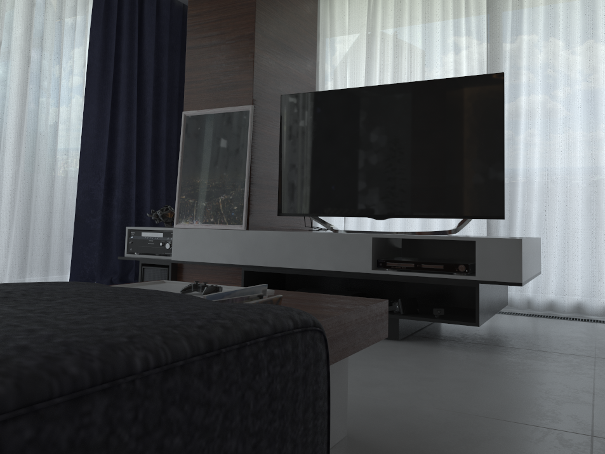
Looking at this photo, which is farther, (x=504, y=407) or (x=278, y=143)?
(x=278, y=143)

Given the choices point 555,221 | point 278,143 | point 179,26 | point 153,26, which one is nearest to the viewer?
point 278,143

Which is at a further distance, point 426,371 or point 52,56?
point 52,56

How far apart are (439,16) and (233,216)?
2357 millimetres

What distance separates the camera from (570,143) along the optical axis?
12.1 ft

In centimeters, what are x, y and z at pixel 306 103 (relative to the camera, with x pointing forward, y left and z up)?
(313, -2, 70)

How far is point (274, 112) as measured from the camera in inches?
131

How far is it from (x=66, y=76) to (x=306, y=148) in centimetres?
206

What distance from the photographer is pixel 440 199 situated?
9.11 feet

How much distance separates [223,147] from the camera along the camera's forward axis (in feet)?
10.5

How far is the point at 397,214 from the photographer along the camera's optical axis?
288cm

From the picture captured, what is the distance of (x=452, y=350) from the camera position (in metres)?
2.56

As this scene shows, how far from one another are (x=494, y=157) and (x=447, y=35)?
183cm

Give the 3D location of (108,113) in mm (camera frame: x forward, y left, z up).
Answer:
(4288, 1505, 882)

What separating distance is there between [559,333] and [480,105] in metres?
1.30

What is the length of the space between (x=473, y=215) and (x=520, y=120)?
5.02 feet

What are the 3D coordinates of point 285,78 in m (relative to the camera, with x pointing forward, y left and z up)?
(3.44, 0.11, 0.93)

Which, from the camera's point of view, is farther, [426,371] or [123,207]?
[123,207]

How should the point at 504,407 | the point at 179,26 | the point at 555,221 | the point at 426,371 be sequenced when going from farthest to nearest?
the point at 179,26
the point at 555,221
the point at 426,371
the point at 504,407

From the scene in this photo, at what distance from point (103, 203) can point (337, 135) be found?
2.24 metres

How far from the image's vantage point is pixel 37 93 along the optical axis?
378 cm

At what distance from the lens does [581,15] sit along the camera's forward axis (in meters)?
3.69

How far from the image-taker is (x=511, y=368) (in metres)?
2.25
